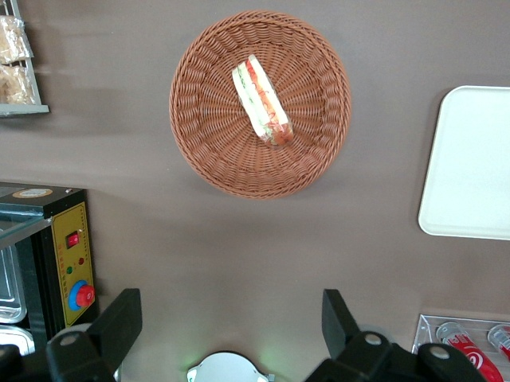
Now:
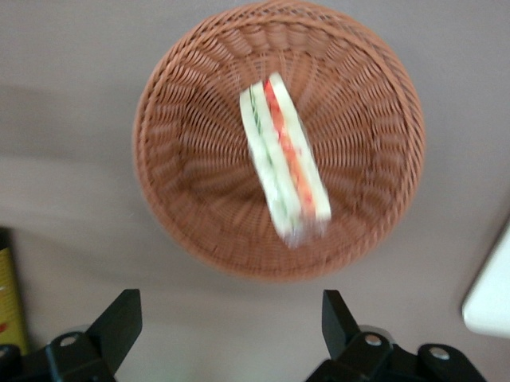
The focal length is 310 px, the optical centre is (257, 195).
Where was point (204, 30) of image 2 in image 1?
[207, 34]
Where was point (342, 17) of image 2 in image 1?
[283, 15]
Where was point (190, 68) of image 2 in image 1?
[201, 59]
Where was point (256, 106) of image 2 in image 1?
[241, 74]
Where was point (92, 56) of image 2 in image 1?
[142, 62]
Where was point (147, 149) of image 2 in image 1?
[178, 111]
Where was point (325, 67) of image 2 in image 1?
[283, 49]
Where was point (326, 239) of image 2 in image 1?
[301, 167]
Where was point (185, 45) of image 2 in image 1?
[196, 43]
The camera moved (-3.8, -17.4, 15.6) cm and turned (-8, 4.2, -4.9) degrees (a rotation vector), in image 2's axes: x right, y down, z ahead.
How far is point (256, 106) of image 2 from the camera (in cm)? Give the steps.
Match in image 1: (241, 74)
Lens distortion: small
Corrected for the turn = (241, 74) rotated by (8, -4.2, 4.9) degrees = (229, 18)
Shift in y = 18 - 106 = -88 px
Pixels from centre = 18 - 195 = -177 px
Depth = (focal length · move down - pixels from centre · move ahead) / shift = (310 · (-17.4) - (-177) · 15.6) / (-88) = (-5394 - (-2761.2)) / (-88) = -2632.8 / (-88) = 29.9 cm
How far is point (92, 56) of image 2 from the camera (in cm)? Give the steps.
Match in image 1: (142, 62)
Lens distortion: small
Corrected for the turn = (142, 62) rotated by (8, -4.2, 4.9) degrees = (120, -10)
Shift in y = -10 - 56 = -66 px
Pixels from centre = -10 - 195 = -205 px
Depth = (focal length · move down - pixels from centre · move ahead) / shift = (310 · (-17.4) - (-205) · 15.6) / (-66) = (-5394 - (-3198)) / (-66) = -2196 / (-66) = 33.3 cm
